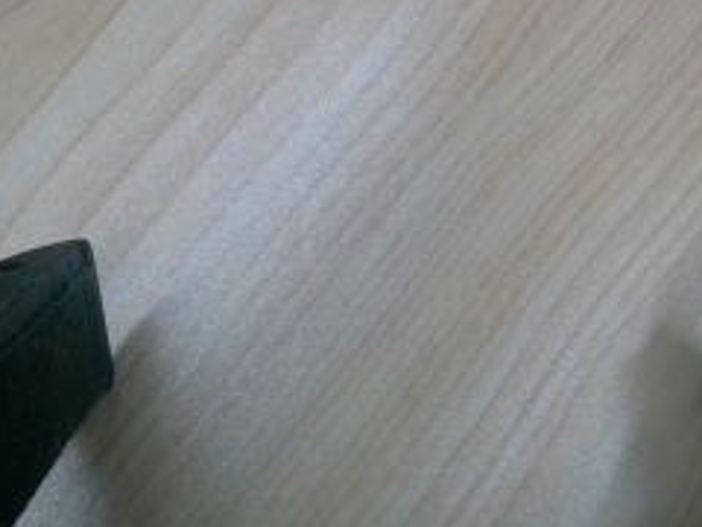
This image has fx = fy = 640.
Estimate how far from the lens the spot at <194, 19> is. 12.4 cm.
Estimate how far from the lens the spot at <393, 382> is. 9.7 cm.
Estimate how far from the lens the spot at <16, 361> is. 6.6 cm.
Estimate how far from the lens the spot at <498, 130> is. 11.3 cm.
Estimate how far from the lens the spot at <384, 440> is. 9.3 cm.
